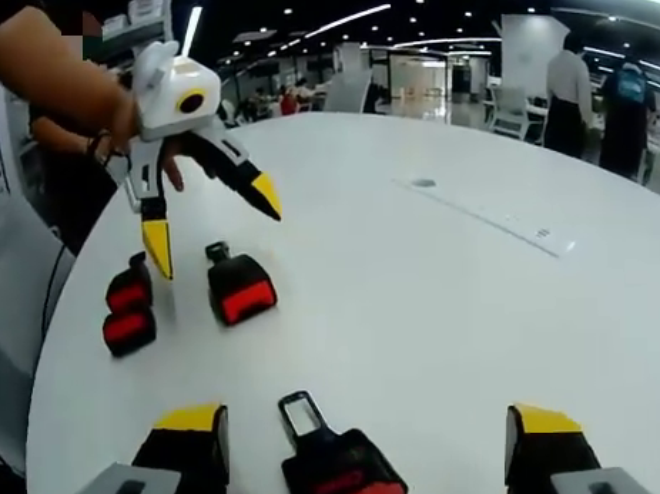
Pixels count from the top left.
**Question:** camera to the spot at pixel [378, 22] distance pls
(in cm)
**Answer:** 507.0 centimetres

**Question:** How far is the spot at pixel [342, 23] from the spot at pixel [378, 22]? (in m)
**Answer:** 0.770 metres

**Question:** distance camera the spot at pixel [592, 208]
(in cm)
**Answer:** 38.6 centimetres

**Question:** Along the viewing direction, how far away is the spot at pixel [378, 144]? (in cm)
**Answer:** 80.3 centimetres

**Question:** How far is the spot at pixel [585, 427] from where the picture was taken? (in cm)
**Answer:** 11.1 centimetres

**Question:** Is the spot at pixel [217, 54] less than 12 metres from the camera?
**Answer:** Yes

